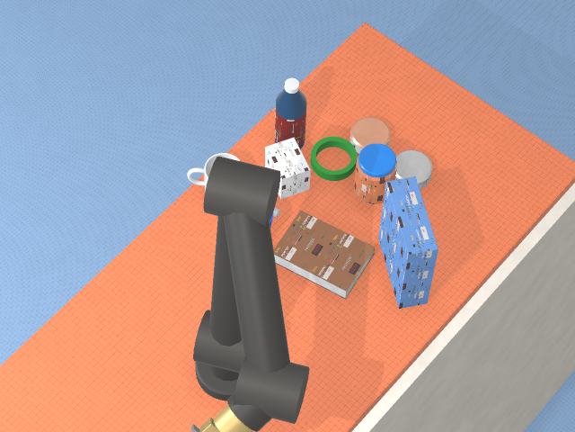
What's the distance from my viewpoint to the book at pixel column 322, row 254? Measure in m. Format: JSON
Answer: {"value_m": 3.04}
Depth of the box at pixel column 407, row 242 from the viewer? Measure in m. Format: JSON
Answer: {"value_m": 2.85}
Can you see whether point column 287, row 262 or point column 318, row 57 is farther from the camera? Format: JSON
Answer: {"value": "point column 318, row 57"}
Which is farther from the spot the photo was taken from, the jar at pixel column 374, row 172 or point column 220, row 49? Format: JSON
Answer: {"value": "point column 220, row 49"}
